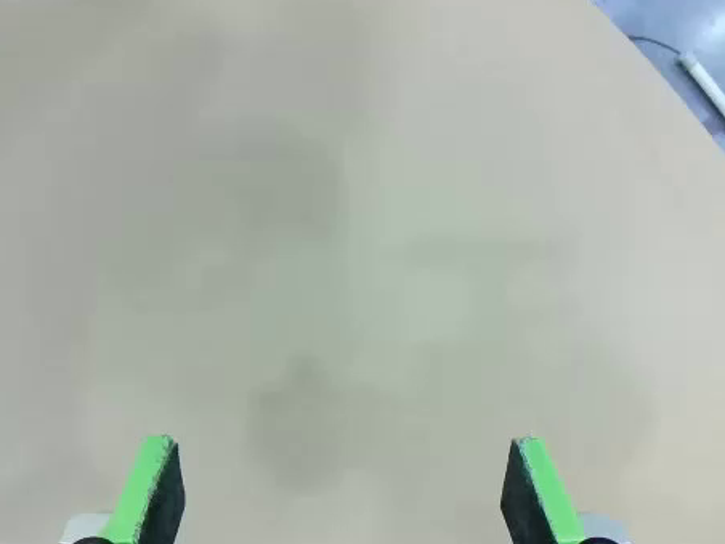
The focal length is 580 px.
Depth-wise, pixel (x=711, y=39) or pixel (x=32, y=98): which comes first? Reply in plain English.
Answer: The closer one is pixel (x=32, y=98).
Give me the depth of the desk at (x=321, y=145). Reply in plain English.
Answer: The desk at (x=321, y=145) sits about 0.285m away.
Could you estimate how far pixel (x=523, y=345) is from the camera? Reply in plain English.
Answer: The depth is 0.295m.
Judging from the image, how far is pixel (x=125, y=185) from pixel (x=379, y=499)? Reply in plain English.
Answer: My estimate is 0.193m.
From the camera, how far is pixel (x=125, y=185)? Reply in plain English.
Answer: Pixel (x=125, y=185) sits about 0.258m away.
distance camera pixel (x=398, y=178)
Reply in plain English.
Answer: Close to 0.291m.
Now find how far pixel (x=32, y=98) is from the desk at (x=321, y=145). Reply in plain English.
Answer: 0.151m or so.
Tell me the distance between the camera and pixel (x=379, y=499). Reply in plain English.
Answer: It's roughly 0.264m from the lens.
